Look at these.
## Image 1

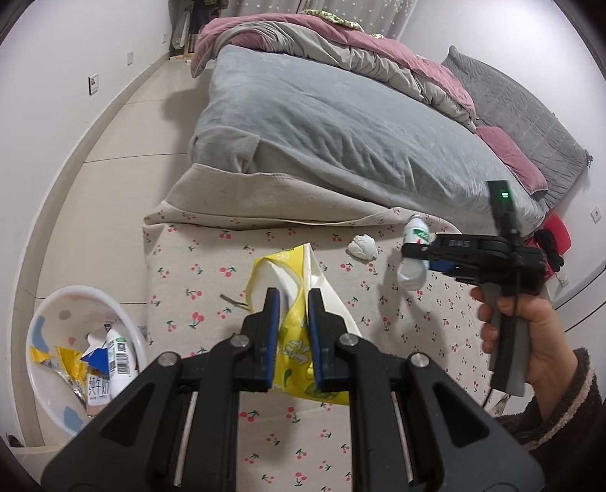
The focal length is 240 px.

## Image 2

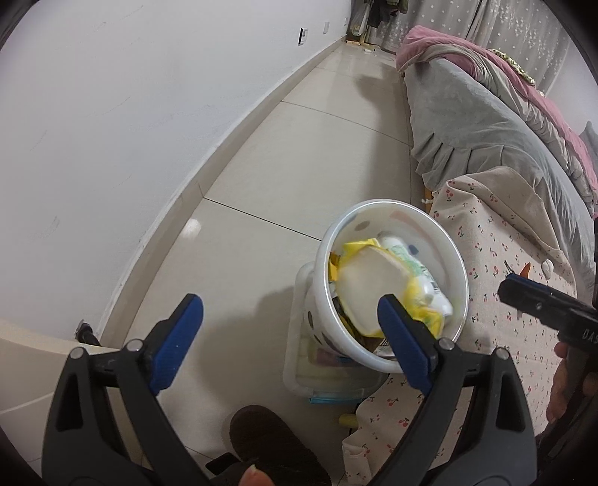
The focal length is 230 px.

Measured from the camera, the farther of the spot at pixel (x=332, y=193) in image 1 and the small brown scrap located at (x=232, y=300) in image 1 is the spot at pixel (x=332, y=193) in image 1.
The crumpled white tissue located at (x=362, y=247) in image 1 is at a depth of 30.8 cm.
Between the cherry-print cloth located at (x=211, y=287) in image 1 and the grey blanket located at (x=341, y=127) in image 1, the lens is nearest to the cherry-print cloth.
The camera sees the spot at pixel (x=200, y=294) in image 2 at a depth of 47.2 cm.
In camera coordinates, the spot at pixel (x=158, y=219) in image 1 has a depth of 25.1 cm.
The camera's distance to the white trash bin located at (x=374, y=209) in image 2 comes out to 24.5 cm.
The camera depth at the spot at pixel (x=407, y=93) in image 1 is 88.2 cm.
